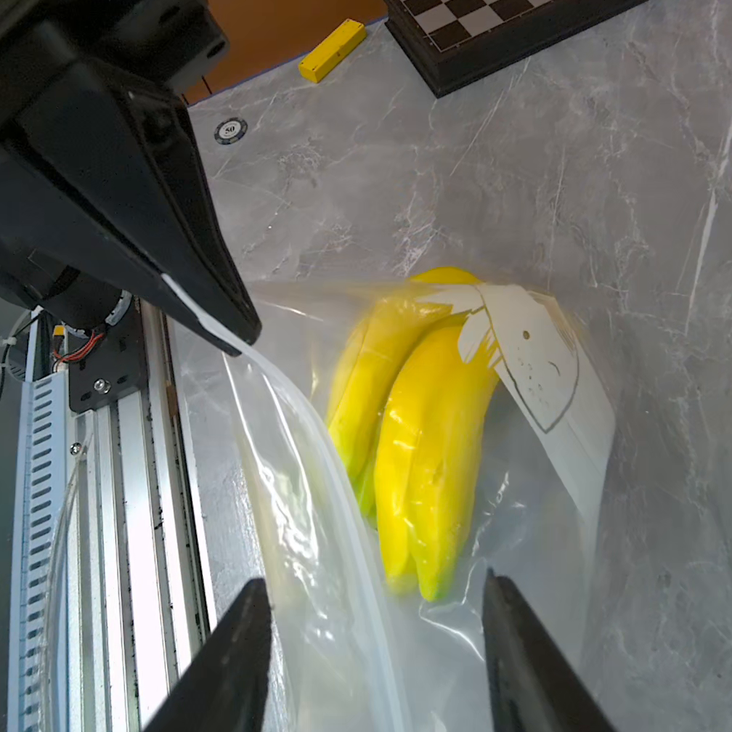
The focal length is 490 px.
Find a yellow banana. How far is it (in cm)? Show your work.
Position in the image: (438, 400)
Opposite edges: (377, 445), (479, 464)
Size in pixels = √((479 - 377)² + (464 - 445)²) = 104 px
True size ≈ 5.2 cm
Distance from the camera = focal length × true size / size in pixels = 490 × 5.2 / 104 = 24.5 cm
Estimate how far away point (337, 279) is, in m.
0.442
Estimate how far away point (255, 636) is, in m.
0.083
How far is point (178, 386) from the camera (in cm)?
42.8
